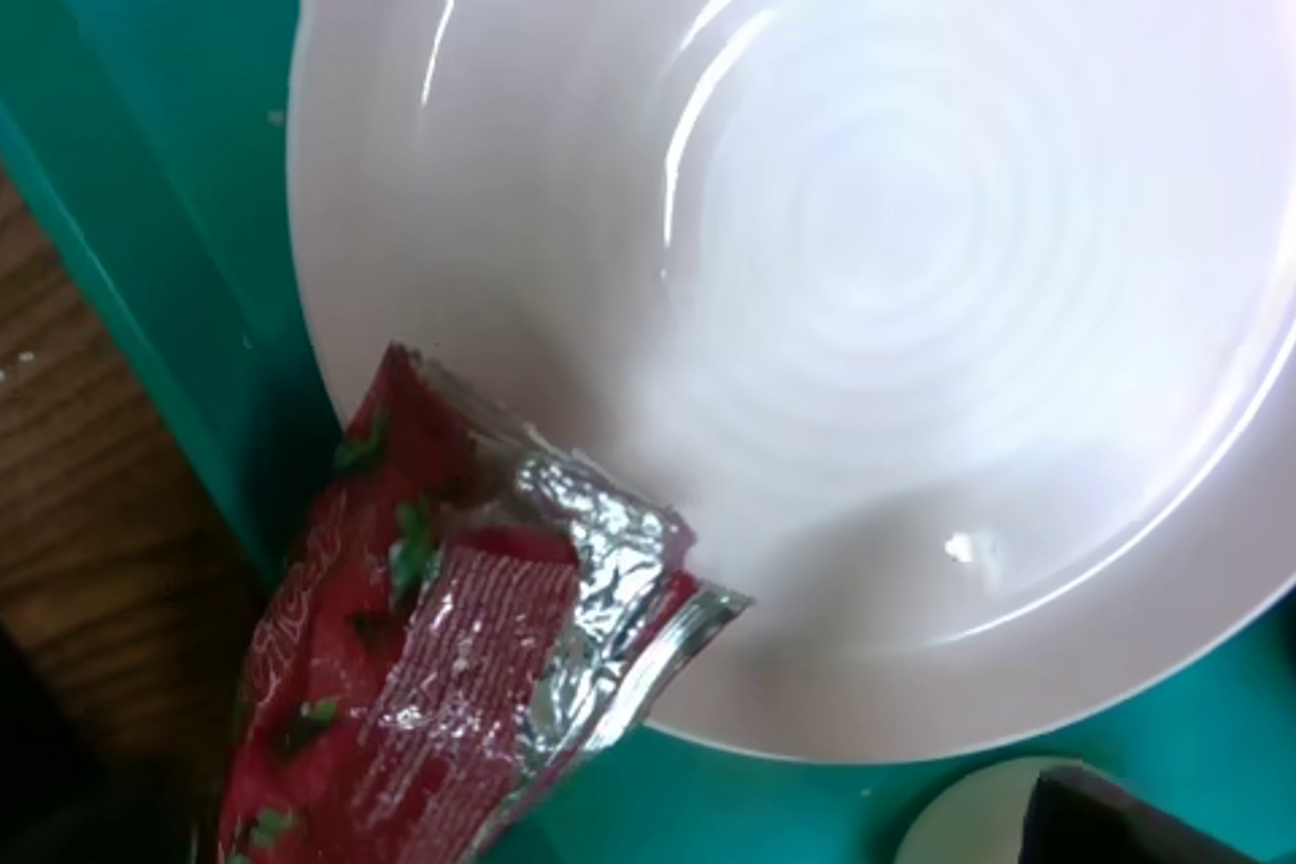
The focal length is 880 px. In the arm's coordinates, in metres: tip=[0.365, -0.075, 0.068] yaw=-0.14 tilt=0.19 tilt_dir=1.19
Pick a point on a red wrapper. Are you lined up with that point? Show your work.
Red wrapper: at (490, 616)
Spot straight below the gripper: (593, 667)
Gap right in the image ≈ -0.013 m
Gap up in the image ≈ 0.009 m
Image right, in the arm's axes = (cos(yaw), sin(yaw)) = (cos(-0.14), sin(-0.14)) = (0.990, -0.140)
Image up, in the arm's axes = (-sin(yaw), cos(yaw)) = (0.140, 0.990)
Move = gap right * image right + gap up * image up = -0.013 * (0.990, -0.140) + 0.009 * (0.140, 0.990) = (-0.012, 0.011) m
New position = tip + move = (0.365, -0.075) + (-0.012, 0.011) = (0.353, -0.064) m
Distance to move = sqrt((-0.012)^2 + 0.011^2) = 0.016 m
Lined up (within 0.02 m)? 0.016 < 0.02, so yes
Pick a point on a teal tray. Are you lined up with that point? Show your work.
Teal tray: at (700, 859)
Spot straight below the gripper: (593, 667)
Gap right in the image ≈ 0.025 m
Gap up in the image ≈ -0.069 m
Image right, in the arm's axes = (cos(yaw), sin(yaw)) = (cos(-0.14), sin(-0.14)) = (0.990, -0.140)
Image up, in the arm's axes = (-sin(yaw), cos(yaw)) = (0.140, 0.990)
Move = gap right * image right + gap up * image up = 0.025 * (0.990, -0.140) + (-0.069) * (0.140, 0.990) = (0.015, -0.072) m
New position = tip + move = (0.365, -0.075) + (0.015, -0.072) = (0.380, -0.147) m
Distance to move = sqrt(0.015^2 + (-0.072)^2) = 0.074 m
Lined up (within 0.02 m)? 0.074 >= 0.02, so no
